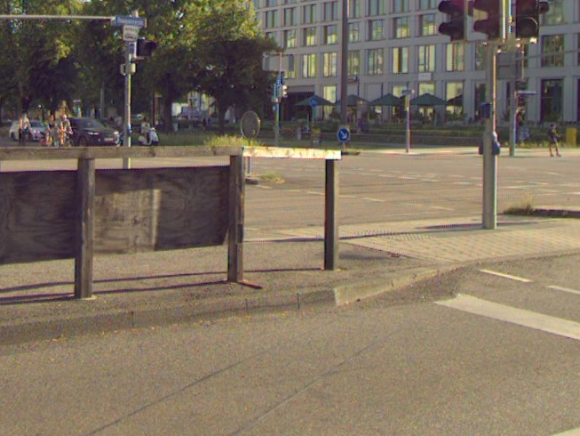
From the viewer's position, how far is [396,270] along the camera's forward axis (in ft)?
27.2

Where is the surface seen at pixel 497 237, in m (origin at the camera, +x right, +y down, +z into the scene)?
(2.27, 0.18, 10.76)

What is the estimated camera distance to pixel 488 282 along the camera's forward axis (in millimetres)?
8292

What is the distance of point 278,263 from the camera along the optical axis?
8026 millimetres

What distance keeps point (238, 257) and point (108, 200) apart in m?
2.03

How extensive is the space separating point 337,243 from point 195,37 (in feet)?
162

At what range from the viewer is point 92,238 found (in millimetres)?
6367

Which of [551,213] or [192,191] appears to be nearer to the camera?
[192,191]

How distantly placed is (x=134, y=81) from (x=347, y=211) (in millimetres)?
57773

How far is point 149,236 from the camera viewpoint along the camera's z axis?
22.1ft

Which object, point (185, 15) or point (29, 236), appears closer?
point (29, 236)

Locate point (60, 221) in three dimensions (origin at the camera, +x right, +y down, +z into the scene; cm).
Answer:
(-166, 4, 623)

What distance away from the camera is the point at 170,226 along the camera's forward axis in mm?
6863

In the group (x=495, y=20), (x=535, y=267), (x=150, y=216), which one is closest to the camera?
(x=150, y=216)

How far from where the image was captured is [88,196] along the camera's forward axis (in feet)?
20.7

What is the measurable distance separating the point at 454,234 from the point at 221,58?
52.1 m

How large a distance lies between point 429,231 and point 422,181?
9.37 meters

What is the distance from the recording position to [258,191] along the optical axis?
53.2ft

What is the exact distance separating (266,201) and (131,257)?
6.65 metres

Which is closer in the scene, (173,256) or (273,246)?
(173,256)

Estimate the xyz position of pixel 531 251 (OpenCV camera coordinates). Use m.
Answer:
(2.47, 0.30, 10.16)

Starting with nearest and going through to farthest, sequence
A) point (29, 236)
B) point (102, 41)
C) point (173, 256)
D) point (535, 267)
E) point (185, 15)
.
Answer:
point (29, 236) < point (173, 256) < point (535, 267) < point (185, 15) < point (102, 41)

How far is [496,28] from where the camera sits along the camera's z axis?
11.4m
